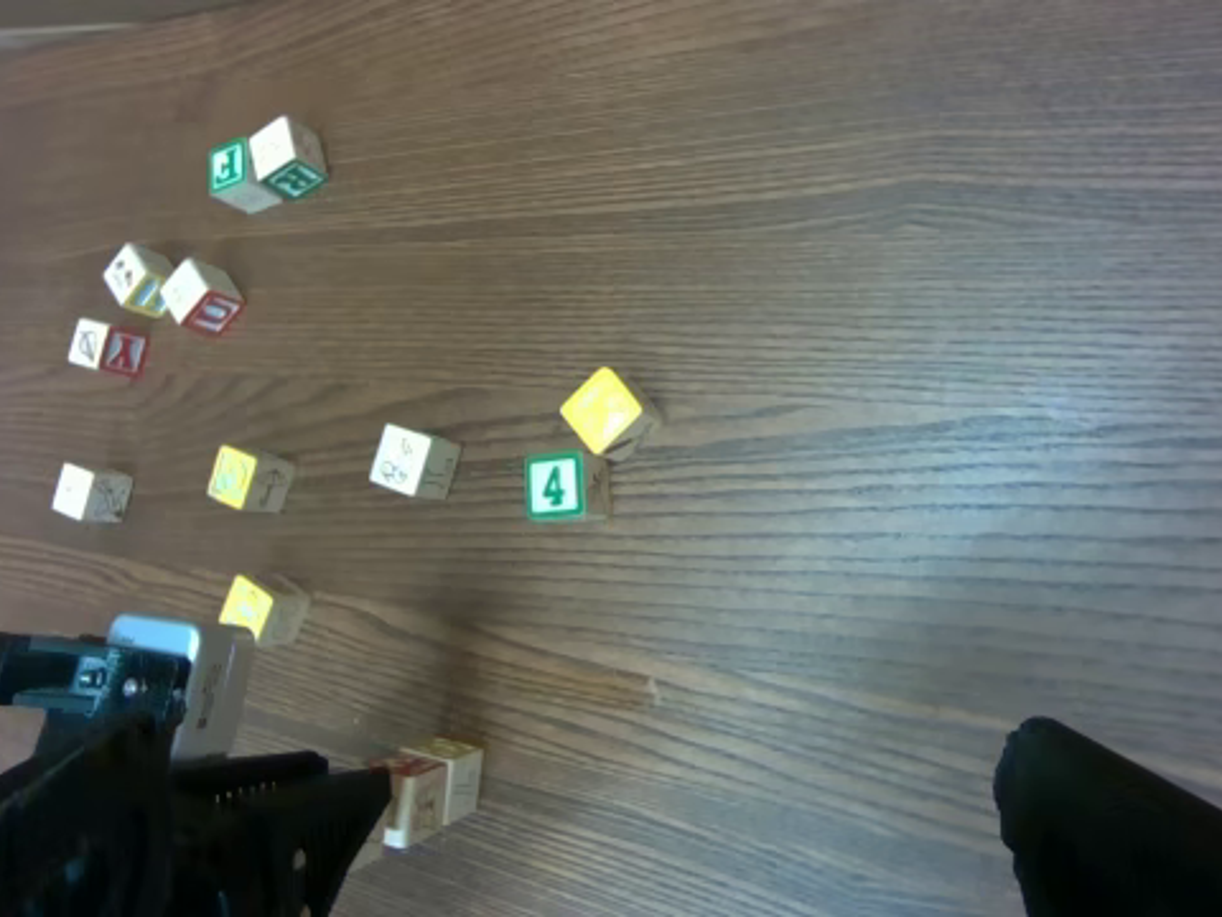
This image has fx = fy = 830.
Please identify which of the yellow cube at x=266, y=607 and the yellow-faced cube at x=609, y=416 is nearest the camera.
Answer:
The yellow-faced cube
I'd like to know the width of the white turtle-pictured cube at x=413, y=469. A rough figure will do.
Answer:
4 centimetres
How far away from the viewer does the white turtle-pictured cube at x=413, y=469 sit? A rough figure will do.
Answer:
41 centimetres
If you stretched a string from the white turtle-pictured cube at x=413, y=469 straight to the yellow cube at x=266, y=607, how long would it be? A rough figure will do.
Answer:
12 centimetres
